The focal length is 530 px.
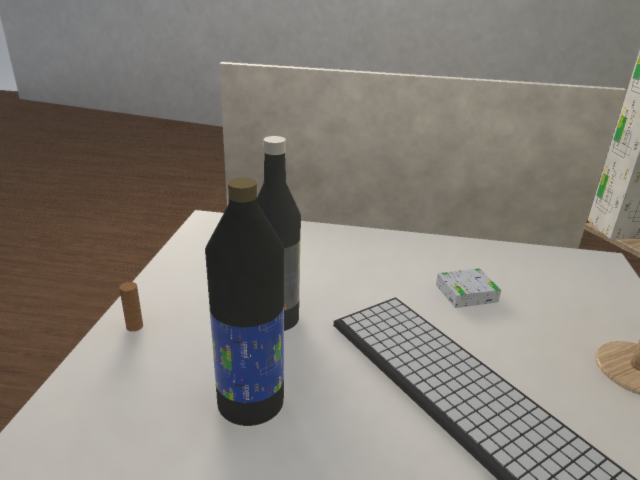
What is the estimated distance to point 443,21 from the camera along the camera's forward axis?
3.891 metres

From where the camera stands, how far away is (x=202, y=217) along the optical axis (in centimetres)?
117.9

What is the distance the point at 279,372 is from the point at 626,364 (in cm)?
51.9

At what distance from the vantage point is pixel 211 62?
4.631 metres

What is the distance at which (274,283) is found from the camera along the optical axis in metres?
0.583

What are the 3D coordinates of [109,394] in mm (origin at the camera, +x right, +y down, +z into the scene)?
(-281, 206, 702)

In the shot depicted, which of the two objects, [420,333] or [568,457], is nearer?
[568,457]

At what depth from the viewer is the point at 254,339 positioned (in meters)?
0.600

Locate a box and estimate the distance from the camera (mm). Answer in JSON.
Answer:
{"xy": [468, 288], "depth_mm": 911}

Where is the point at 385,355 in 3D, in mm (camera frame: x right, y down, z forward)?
(95, 168, 765)

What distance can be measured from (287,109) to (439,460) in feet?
3.100

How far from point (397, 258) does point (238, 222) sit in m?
0.552

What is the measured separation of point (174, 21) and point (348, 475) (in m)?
4.702

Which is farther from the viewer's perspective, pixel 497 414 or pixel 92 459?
pixel 497 414

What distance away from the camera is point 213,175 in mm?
3807

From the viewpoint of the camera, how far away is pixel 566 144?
1.262 metres

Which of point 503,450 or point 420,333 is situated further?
point 420,333

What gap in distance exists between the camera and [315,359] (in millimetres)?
777

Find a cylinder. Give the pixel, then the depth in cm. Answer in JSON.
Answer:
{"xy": [131, 306], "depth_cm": 79.7}
